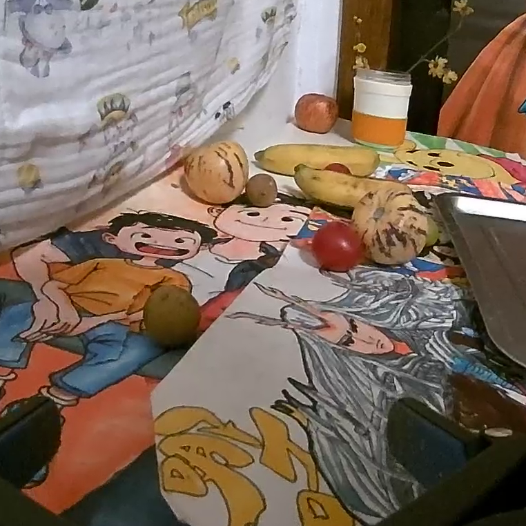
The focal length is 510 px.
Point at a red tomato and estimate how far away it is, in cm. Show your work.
Location: (335, 246)
Endpoints: (326, 224), (348, 269)
Apparent size = √((348 − 326)² + (269 − 224)²) = 50 px
Physical size ≈ 3.2 cm
Distance = focal length × physical size ÷ apparent size = 510 × 3.2 ÷ 50 = 32.6 cm
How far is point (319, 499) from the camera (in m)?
0.139
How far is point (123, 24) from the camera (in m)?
0.296
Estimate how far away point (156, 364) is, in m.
0.223
